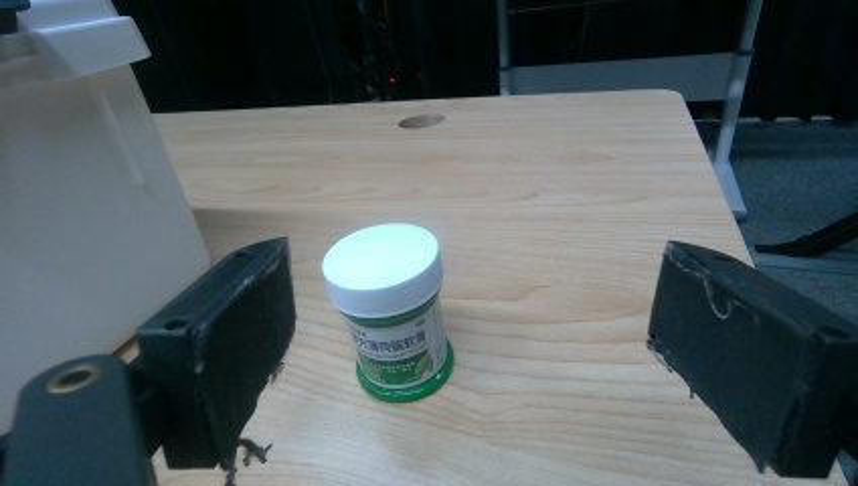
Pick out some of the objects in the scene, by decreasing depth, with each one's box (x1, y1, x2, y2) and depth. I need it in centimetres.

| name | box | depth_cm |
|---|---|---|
| white plastic container | [0, 0, 210, 433] | 18.7 |
| white and green jar | [322, 223, 453, 403] | 13.9 |

